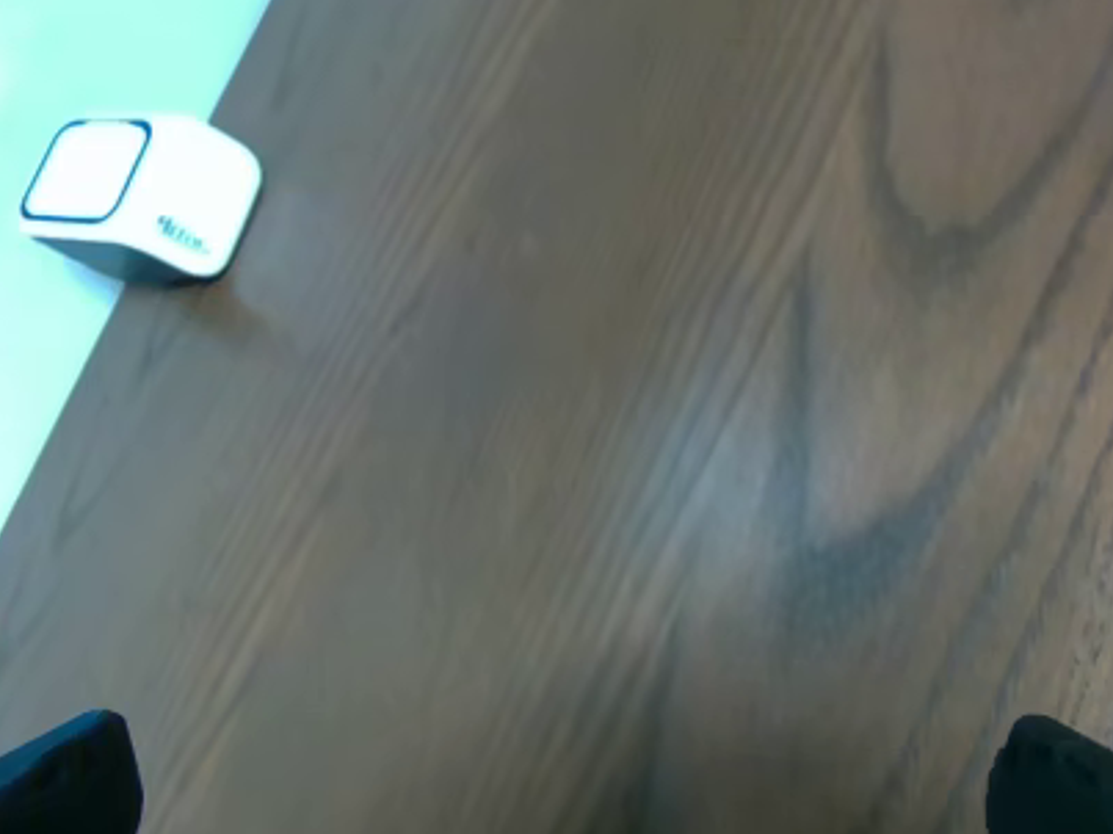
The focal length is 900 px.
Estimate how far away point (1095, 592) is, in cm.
19.2
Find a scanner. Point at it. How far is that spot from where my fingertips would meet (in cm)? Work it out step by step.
Where the fingertips would meet: pixel (547, 765), depth ~ 9.5 cm
Scanner: pixel (142, 197), depth ~ 49.5 cm
Forward = object depth - fingertip depth = 49.5 - 9.5 = 40.0 cm
Right of the fingertips ~ -22.9 cm
Down from the fingertips ~ -17.3 cm
Total distance = sqrt(forward**2 + right**2 + down**2) = sqrt(40.0**2 + (-22.9)**2 + (-17.3)**2) = 49.2 cm
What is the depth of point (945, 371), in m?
0.233
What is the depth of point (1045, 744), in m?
0.086
